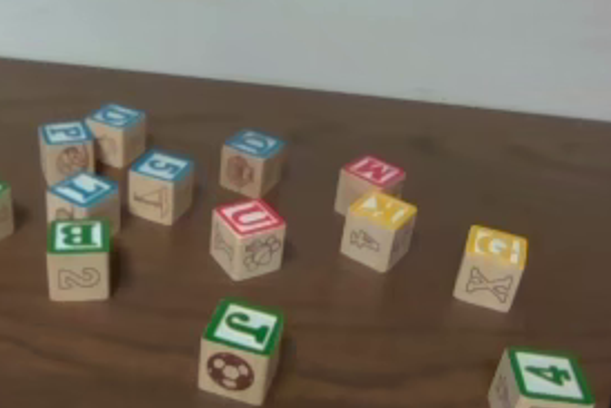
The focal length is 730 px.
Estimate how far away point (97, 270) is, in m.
0.363
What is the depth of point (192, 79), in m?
0.626
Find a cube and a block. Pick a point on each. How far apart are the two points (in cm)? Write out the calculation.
Cube: pixel (241, 337), depth ≈ 31.3 cm
Block: pixel (540, 397), depth ≈ 29.3 cm
Gap in the image plane ≈ 12.3 cm
Depth gap = 31.3 − 29.3 = 2.0 cm
Total distance = √(gap in the image plane² + depth gap²) = √(12.3² + 2.0²) = 12.5 cm
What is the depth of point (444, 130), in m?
0.572
